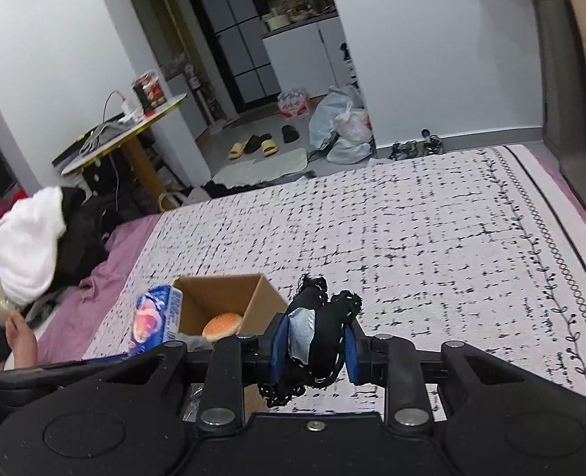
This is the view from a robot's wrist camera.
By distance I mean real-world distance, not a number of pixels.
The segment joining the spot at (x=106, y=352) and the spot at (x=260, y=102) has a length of 332 cm.
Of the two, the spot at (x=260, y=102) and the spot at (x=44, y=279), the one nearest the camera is the spot at (x=44, y=279).
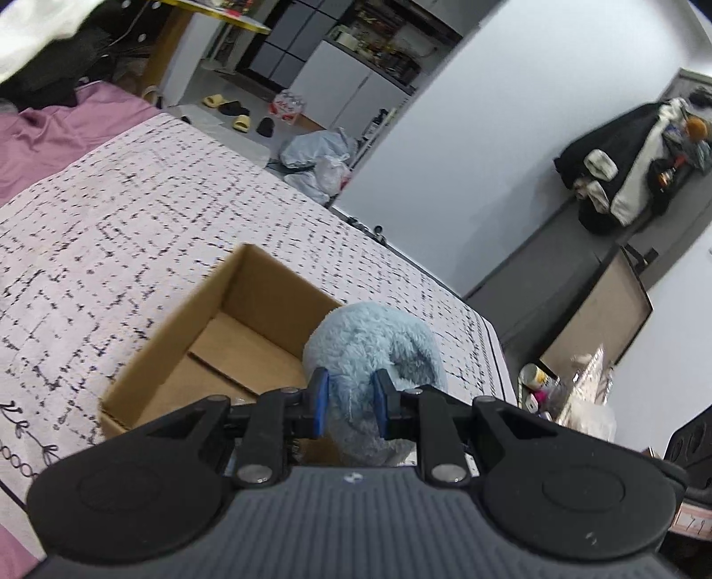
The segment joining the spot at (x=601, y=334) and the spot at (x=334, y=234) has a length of 87 cm.
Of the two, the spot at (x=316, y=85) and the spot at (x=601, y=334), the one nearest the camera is the spot at (x=601, y=334).
